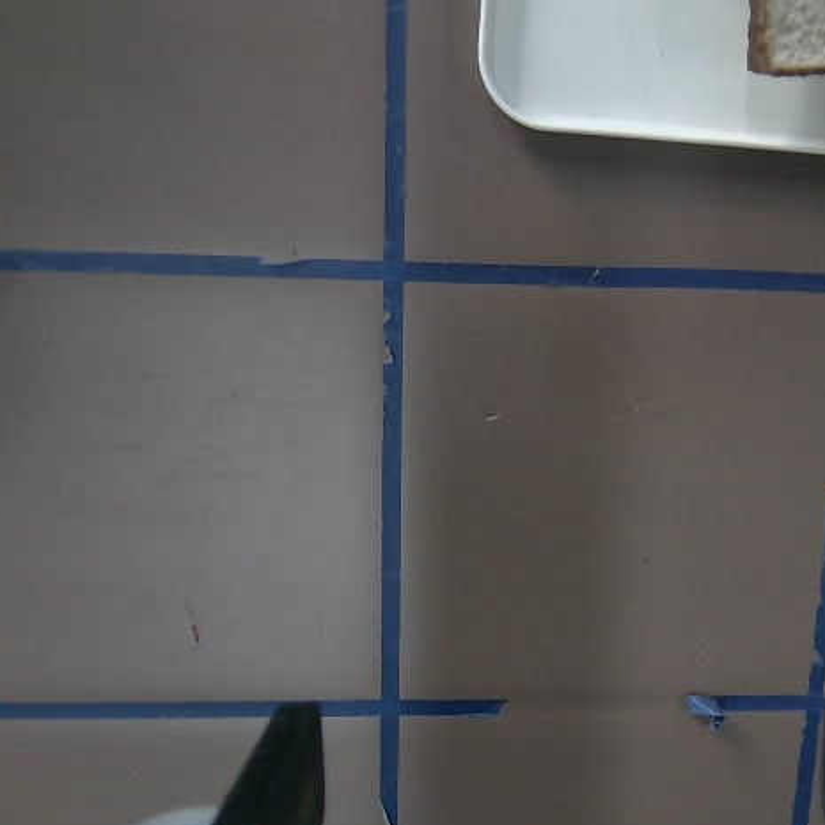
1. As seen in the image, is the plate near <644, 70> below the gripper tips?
No.
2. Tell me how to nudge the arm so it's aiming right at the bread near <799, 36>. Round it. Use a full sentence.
Lining the jaws up with the bread requires a translation of 0.12 m right and 0.21 m up.
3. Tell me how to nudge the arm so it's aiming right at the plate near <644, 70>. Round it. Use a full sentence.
Lining the jaws up with the plate near <644, 70> requires a translation of 0.06 m right and 0.22 m up.
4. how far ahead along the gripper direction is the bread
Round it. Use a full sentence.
Only counting the approach direction, the bread is forward of the fingertip plane by 0.23 m.
